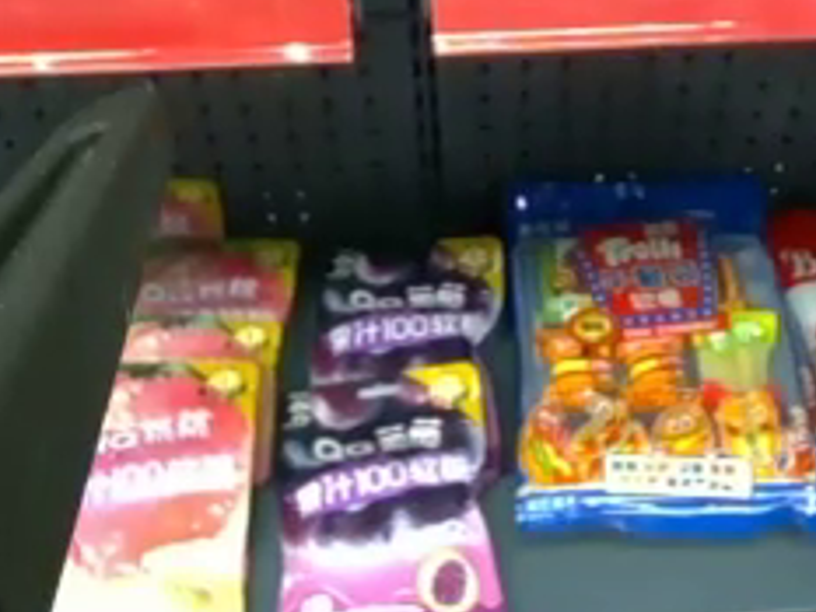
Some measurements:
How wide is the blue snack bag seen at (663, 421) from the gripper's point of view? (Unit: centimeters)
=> Around 15.2 centimeters, I'd say.
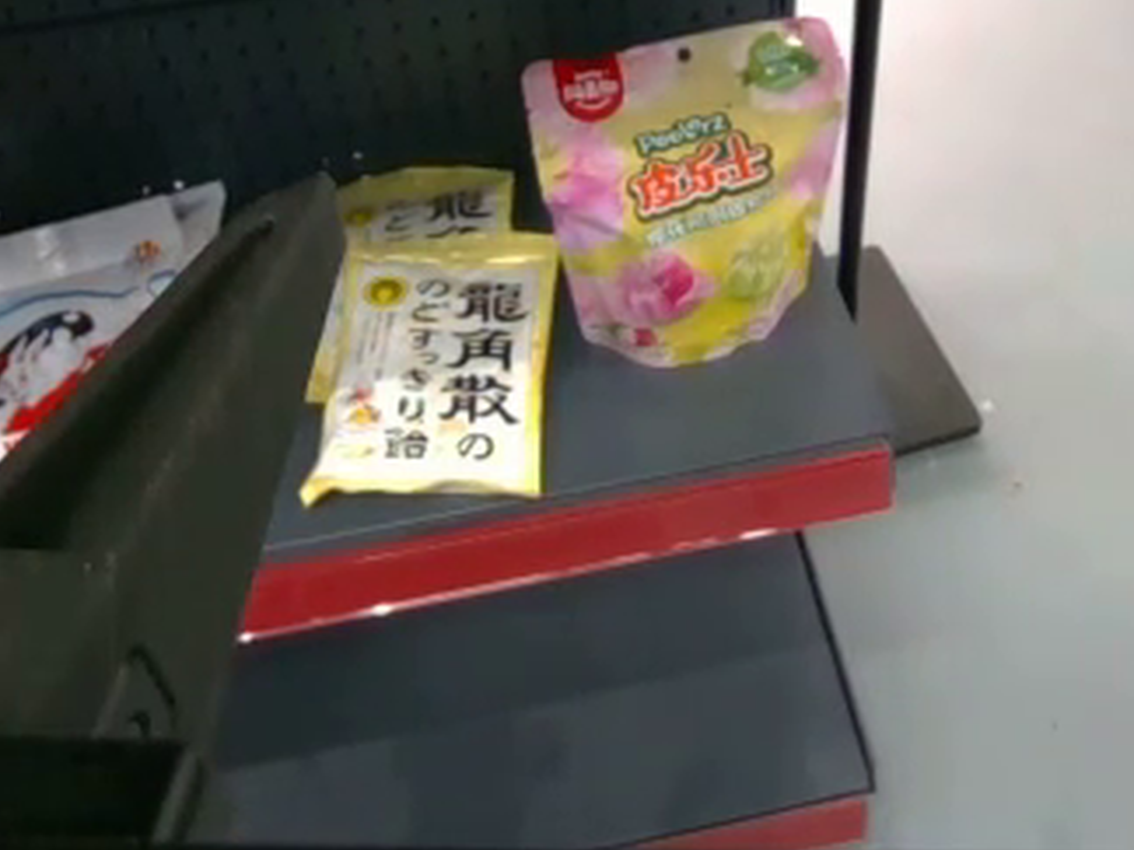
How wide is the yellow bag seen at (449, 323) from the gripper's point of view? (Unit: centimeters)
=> Around 11.9 centimeters, I'd say.
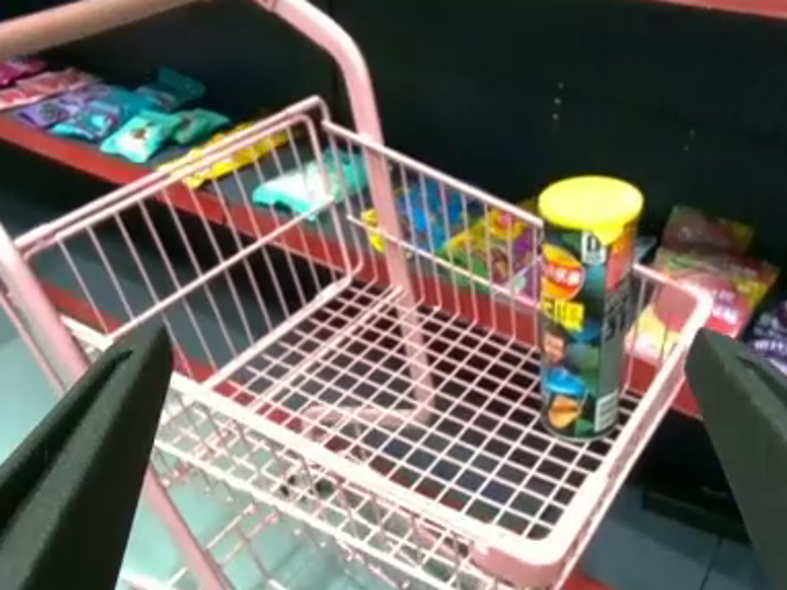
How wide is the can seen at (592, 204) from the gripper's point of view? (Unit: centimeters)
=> Around 6.7 centimeters, I'd say.
